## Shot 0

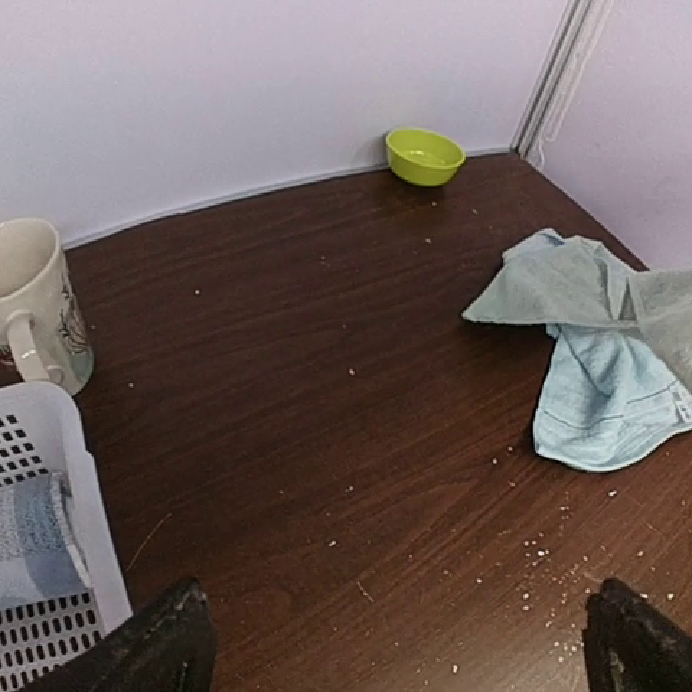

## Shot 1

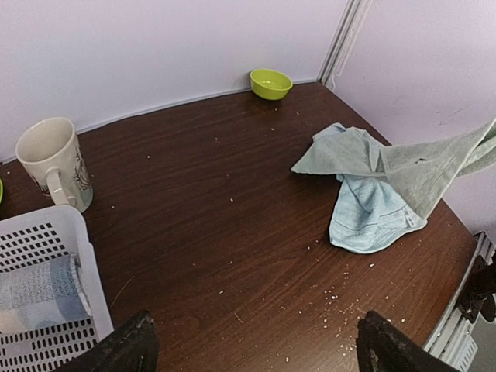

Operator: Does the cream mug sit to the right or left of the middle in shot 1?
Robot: Left.
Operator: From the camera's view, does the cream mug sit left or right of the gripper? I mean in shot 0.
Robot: Left.
